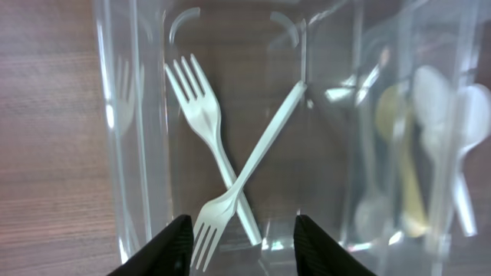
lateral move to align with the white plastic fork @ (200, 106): 36mm left
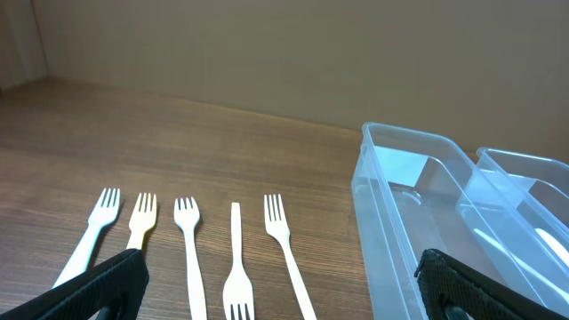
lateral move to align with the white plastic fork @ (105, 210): 200mm left
